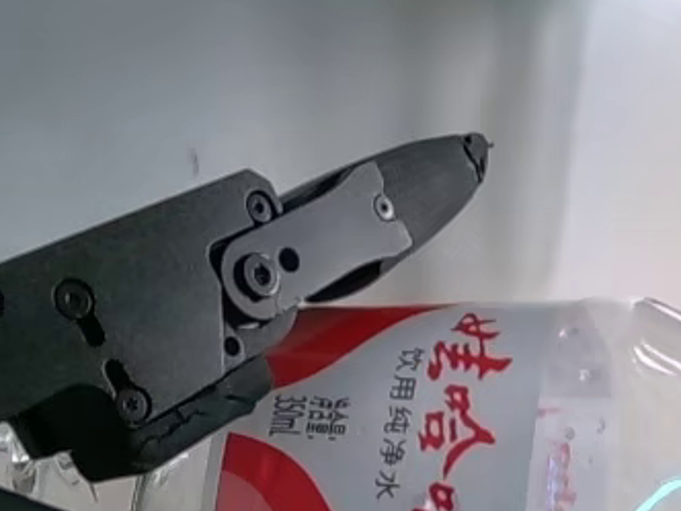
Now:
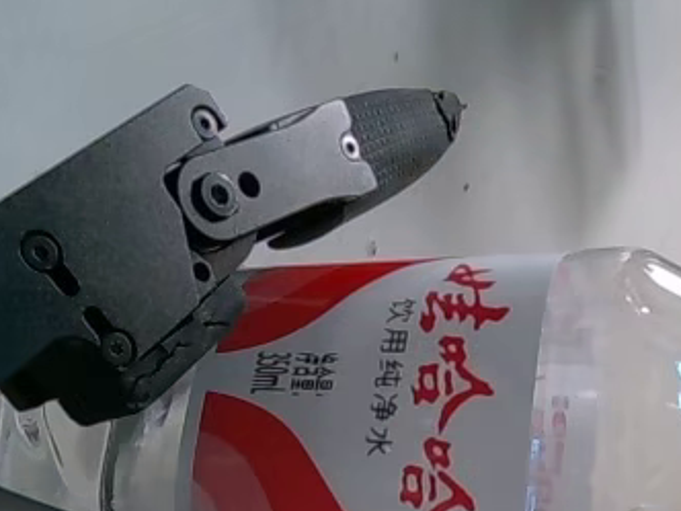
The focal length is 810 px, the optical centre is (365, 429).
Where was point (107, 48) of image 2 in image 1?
out of view
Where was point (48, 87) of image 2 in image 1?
out of view
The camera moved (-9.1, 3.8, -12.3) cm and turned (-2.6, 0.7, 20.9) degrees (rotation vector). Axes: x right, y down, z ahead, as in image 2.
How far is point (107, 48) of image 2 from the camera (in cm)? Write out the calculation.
Same point in image 1: out of view, so can't triangulate
Depth by eye ≈ 16.5 cm
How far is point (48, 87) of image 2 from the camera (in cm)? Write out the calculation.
Same point in image 1: out of view, so can't triangulate
Depth by eye ≈ 15.7 cm
